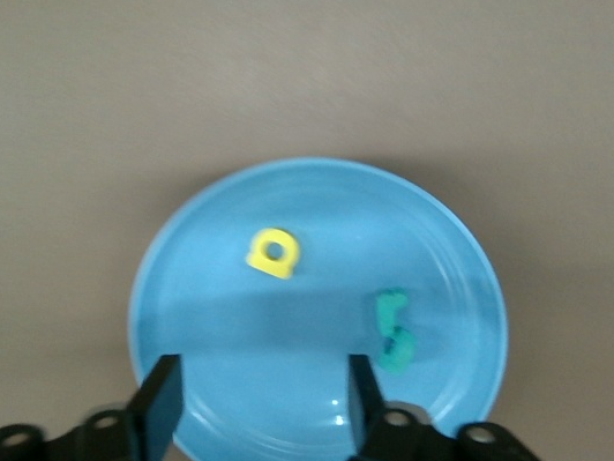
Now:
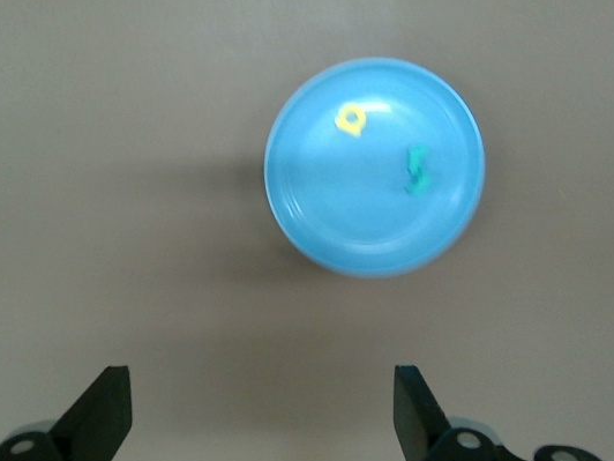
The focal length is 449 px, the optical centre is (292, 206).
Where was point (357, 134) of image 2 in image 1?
[285, 277]
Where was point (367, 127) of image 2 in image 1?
[303, 264]
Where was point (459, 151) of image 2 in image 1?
[463, 300]
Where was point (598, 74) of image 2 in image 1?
out of view
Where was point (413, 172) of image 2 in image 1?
[386, 334]
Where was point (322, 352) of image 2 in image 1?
out of view
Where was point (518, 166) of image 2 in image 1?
[568, 315]
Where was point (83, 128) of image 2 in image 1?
out of view
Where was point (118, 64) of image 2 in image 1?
out of view
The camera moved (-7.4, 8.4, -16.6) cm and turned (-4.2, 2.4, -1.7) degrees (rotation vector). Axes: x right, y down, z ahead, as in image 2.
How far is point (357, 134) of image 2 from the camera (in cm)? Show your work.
Match in image 1: (285, 277)
Lens distortion: small
Without the rotation = (285, 277) rotated by (4.2, -2.4, 1.7) degrees = (265, 243)
Disparity in y = 243 − 134 = 109 px
Pixels from centre = 243 − 206 = 37 px
Depth = (focal length × move down − pixels from centre × move ahead) / disparity = (449 × 8.4 − 37 × (-16.6)) / 109 = (3771.6 − (-614.2)) / 109 = 4385.8 / 109 = 40.2 cm
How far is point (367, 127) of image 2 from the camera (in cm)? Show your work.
Match in image 1: (303, 264)
Lens distortion: small
Without the rotation = (303, 264) rotated by (4.2, -2.4, 1.7) degrees = (283, 231)
Disparity in y = 231 − 127 = 104 px
Pixels from centre = 231 − 206 = 25 px
Depth = (focal length × move down − pixels from centre × move ahead) / disparity = (449 × 8.4 − 25 × (-16.6)) / 104 = (3771.6 − (-415)) / 104 = 4186.6 / 104 = 40.3 cm
